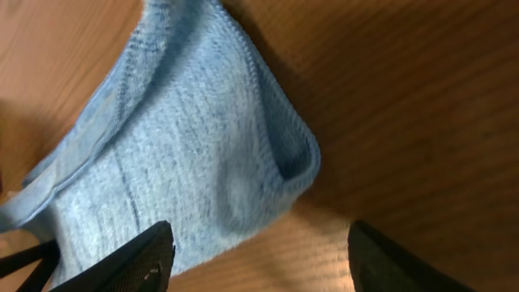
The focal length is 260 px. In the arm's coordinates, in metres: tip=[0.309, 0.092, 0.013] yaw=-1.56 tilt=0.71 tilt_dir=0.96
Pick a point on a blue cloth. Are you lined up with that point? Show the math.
Blue cloth: at (188, 149)
Where the gripper would land if lowered straight down: (287, 224)
Error right in the picture ≈ -0.056 m
Error up in the picture ≈ 0.030 m
Picture right, in the arm's axes = (cos(yaw), sin(yaw)) = (cos(-1.56), sin(-1.56)) = (0.011, -1.000)
Picture up, in the arm's axes = (-sin(yaw), cos(yaw)) = (1.000, 0.011)
Move = error right * picture right + error up * picture up = -0.056 * (0.011, -1.000) + 0.030 * (1.000, 0.011) = (0.029, 0.056) m
Target = tip + move = (0.309, 0.092) + (0.029, 0.056) = (0.338, 0.148) m
Length of the move = sqrt(0.029^2 + 0.056^2) = 0.063 m
Lined up (within 0.02 m)? 0.063 >= 0.02, so no
